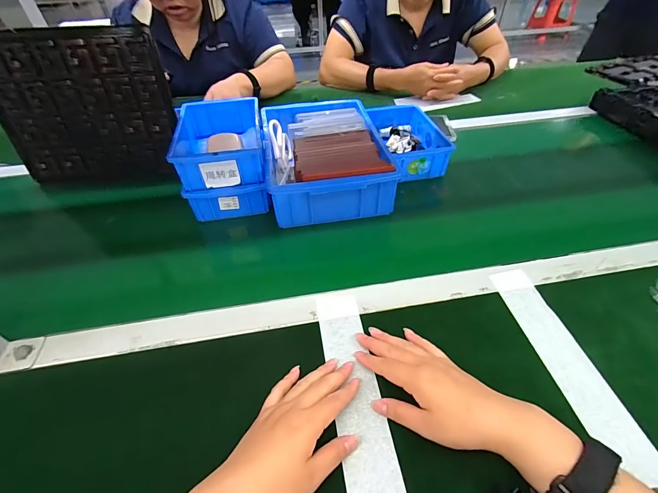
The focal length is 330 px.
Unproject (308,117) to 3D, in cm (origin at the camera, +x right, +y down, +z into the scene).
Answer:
(-4.0, -25.4, 64.6)

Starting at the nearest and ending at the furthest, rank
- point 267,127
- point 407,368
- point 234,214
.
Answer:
point 407,368 → point 234,214 → point 267,127

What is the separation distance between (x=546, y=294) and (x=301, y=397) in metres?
0.336

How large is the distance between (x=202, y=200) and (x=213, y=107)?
0.205 m

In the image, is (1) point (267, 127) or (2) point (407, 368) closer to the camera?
(2) point (407, 368)

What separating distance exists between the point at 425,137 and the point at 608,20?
1706 millimetres

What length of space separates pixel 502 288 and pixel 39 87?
0.797 metres

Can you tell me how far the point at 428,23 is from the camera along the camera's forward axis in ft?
3.230

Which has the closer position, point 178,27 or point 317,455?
point 317,455

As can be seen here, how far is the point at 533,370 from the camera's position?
0.359 m

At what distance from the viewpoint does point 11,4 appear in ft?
1.613

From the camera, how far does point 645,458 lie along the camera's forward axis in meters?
0.296

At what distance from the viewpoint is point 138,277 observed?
94.7cm

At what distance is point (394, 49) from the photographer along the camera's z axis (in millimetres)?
1020

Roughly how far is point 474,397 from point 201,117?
2.016 feet

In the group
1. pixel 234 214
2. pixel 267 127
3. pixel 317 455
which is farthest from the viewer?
pixel 267 127

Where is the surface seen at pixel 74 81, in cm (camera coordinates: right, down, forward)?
(-43.0, -28.0, 55.4)

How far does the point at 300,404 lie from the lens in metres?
0.299

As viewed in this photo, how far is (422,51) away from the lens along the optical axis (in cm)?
102.6

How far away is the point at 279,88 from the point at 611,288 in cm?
86.3

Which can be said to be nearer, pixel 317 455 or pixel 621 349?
pixel 317 455

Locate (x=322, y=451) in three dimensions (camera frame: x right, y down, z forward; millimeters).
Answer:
(-6, 178, 285)

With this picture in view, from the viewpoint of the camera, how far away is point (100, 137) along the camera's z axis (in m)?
0.605
